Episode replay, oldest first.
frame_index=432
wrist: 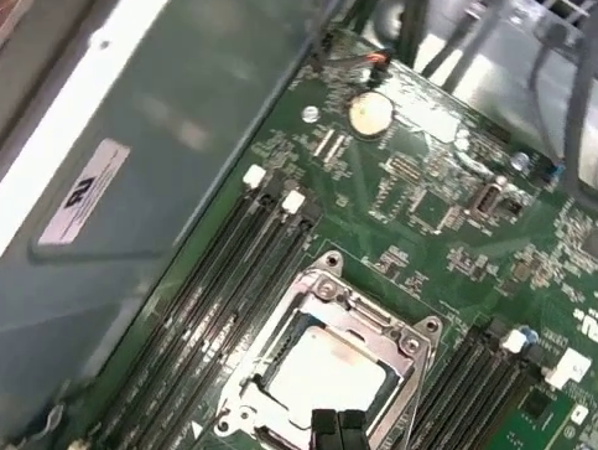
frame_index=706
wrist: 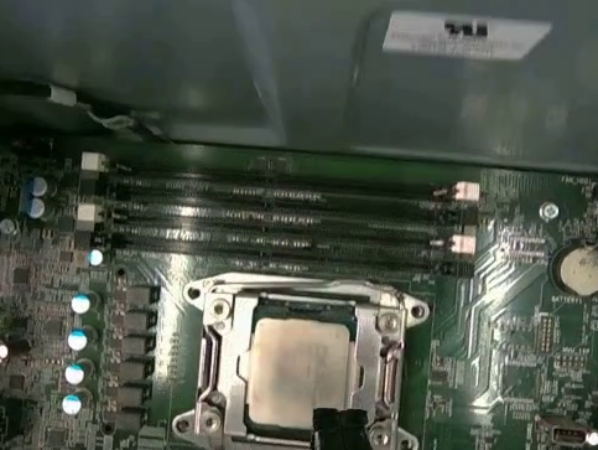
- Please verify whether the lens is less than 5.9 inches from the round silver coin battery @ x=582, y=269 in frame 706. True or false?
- False.
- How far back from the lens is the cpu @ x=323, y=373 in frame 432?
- Looks like 8.7 inches.
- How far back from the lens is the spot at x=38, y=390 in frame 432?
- It's roughly 7.2 inches from the lens.
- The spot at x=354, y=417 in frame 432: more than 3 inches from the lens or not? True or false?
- True.
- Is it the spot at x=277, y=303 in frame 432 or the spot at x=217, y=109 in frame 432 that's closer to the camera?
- the spot at x=217, y=109 in frame 432
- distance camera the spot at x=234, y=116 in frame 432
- 7.8 inches, roughly.
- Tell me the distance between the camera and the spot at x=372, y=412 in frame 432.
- 8.7 inches, roughly.
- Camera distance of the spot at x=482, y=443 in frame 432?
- I'd say 8.7 inches.
